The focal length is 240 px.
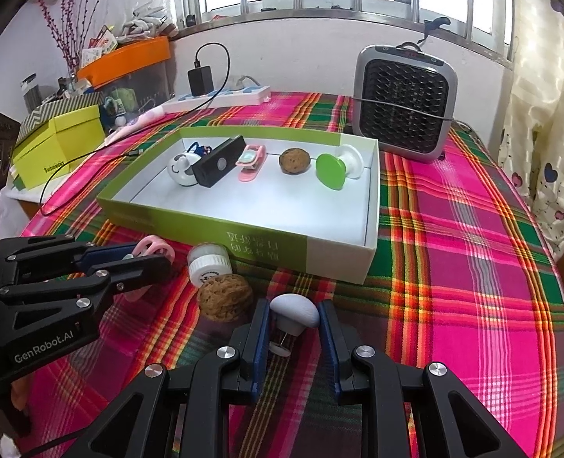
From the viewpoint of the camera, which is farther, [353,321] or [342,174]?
[342,174]

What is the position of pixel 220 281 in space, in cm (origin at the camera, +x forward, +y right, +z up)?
(12.3, -3.3, -2.8)

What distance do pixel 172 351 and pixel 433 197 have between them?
0.823ft

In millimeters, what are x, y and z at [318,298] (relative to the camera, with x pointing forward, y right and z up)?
(137, 22, -41)

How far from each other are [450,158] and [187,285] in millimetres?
348

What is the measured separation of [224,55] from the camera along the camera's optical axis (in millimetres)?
510

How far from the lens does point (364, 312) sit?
0.129 m

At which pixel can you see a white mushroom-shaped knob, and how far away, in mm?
(295, 308), 106 mm

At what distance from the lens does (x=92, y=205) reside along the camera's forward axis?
23.6 cm

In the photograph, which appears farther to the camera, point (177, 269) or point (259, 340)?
point (177, 269)

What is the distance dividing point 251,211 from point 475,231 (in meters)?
0.205

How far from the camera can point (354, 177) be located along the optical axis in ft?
0.717

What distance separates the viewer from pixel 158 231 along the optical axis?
0.573 ft

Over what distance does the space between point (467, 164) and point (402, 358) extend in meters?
0.298

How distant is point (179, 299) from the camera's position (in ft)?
0.469

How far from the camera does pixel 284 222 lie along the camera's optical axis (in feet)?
0.609

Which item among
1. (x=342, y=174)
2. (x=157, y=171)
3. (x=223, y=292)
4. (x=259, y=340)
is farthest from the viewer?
(x=157, y=171)

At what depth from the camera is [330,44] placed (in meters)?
0.435
